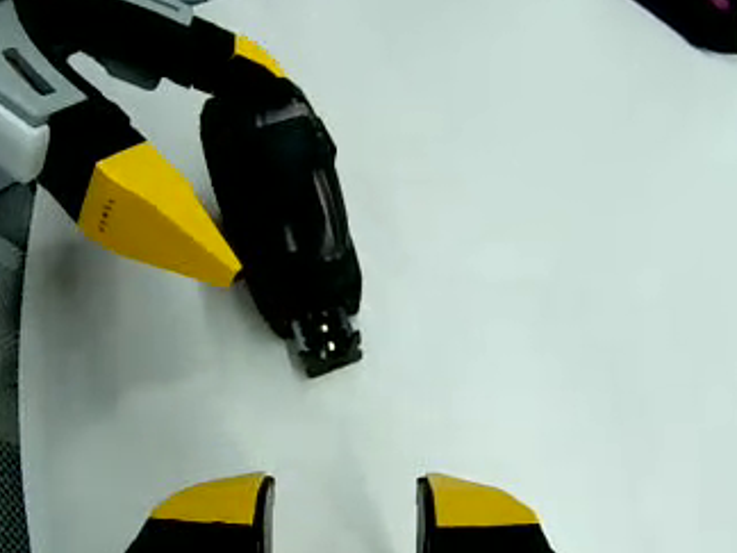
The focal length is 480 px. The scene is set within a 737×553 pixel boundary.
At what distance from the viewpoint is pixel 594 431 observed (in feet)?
0.581

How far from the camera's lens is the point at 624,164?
25.6 cm

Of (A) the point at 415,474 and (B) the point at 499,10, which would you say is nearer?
(A) the point at 415,474

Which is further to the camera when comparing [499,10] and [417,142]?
[499,10]

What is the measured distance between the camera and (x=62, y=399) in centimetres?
19.0

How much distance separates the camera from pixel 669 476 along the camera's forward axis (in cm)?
16.2

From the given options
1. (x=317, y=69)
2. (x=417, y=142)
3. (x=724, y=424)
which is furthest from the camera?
(x=317, y=69)

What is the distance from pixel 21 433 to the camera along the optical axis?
0.180 meters

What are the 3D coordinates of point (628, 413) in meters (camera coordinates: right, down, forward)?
(0.111, 0.060, 0.180)

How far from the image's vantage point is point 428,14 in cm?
36.0

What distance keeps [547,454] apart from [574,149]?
17.8 centimetres

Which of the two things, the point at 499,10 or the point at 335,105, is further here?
the point at 499,10

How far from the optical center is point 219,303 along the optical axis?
21.7 centimetres

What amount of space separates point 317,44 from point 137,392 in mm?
280

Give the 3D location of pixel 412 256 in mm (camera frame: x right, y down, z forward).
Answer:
(21, -9, 228)

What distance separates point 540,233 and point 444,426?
10.9cm

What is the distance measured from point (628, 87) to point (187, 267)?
1.062 feet

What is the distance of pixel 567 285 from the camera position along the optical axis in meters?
0.215

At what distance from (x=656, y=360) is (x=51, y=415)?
0.281m

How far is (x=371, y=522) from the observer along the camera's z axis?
16.4cm

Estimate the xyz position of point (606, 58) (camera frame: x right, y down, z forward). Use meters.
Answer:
(0.192, -0.168, 0.321)

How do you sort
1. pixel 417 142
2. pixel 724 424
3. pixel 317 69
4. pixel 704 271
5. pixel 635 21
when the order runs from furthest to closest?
pixel 635 21
pixel 317 69
pixel 417 142
pixel 704 271
pixel 724 424

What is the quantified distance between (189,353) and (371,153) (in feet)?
0.481
